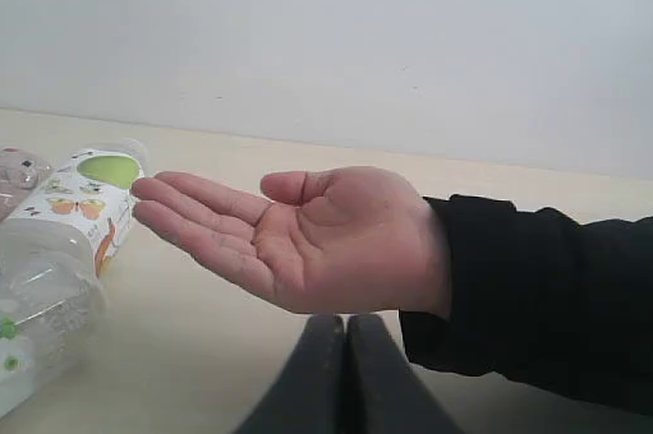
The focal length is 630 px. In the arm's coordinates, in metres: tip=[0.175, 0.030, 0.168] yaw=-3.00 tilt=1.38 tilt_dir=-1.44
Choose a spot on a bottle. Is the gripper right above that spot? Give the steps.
Bottle: pixel (4, 342)
Spot straight below the gripper: below the picture
Offset right in the picture ~ -0.151 m
Offset up in the picture ~ 0.140 m
Picture right, in the arm's axes = (cos(yaw), sin(yaw)) = (cos(-3.00), sin(-3.00)) = (-0.990, -0.141)
Picture up, in the arm's axes = (-sin(yaw), cos(yaw)) = (0.141, -0.990)
Move = offset right * picture right + offset up * picture up = -0.151 * (-0.990, -0.141) + 0.140 * (0.141, -0.990) = (0.169, -0.117) m
Goal = tip + move = (0.175, 0.030) + (0.169, -0.117) = (0.344, -0.087) m
Length of the move = sqrt(0.169**2 + (-0.117)**2) = 0.206 m
Lined up (within 0.02 m)? 0.206 >= 0.02, so no
